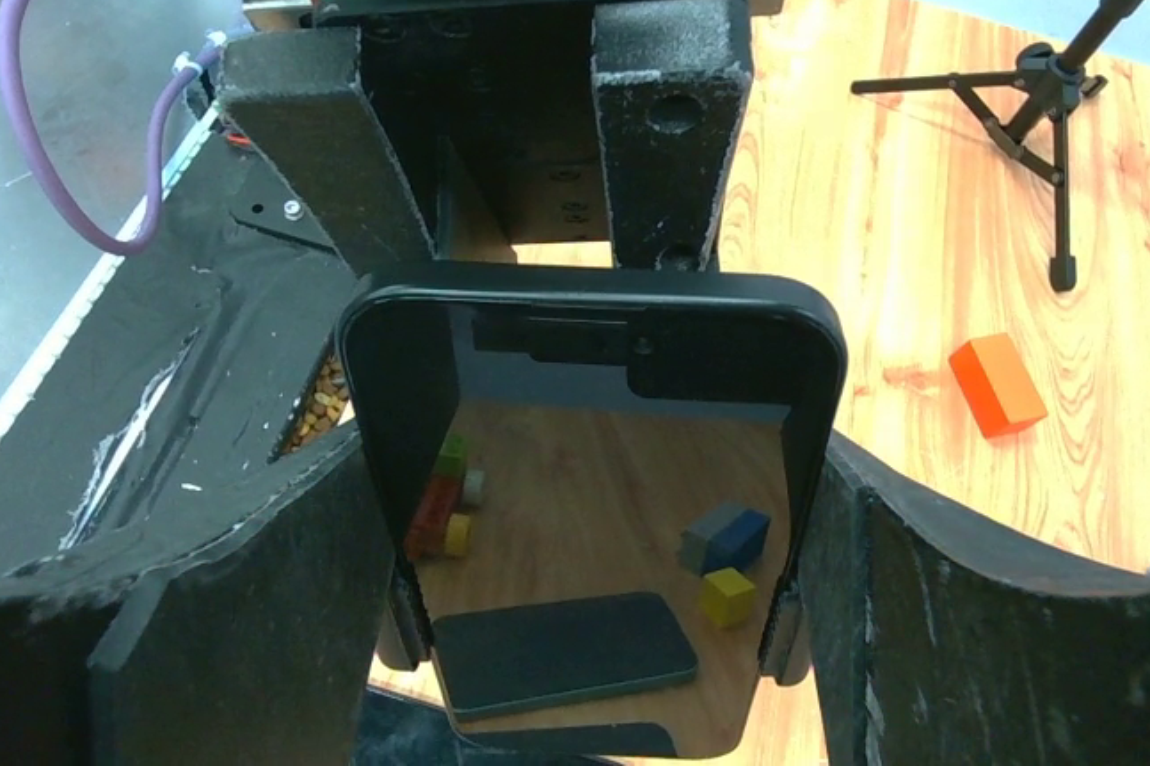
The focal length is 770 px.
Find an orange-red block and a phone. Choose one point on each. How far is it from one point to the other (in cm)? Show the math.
Orange-red block: at (992, 375), depth ≈ 40.5 cm
Phone: at (594, 406), depth ≈ 10.9 cm
Difference across the image ≈ 20.0 cm
Depth difference = 40.5 - 10.9 = 29.6 cm
Straight-line distance = √(difference across the image² + depth difference²) = √(20.0² + 29.6²) = 35.7 cm
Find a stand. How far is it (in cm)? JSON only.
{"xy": [1056, 82], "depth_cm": 44.6}
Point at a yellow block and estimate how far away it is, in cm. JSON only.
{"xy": [726, 605], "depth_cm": 13.2}
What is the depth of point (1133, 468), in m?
0.419
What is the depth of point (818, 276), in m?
0.450
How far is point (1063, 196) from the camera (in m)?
0.456
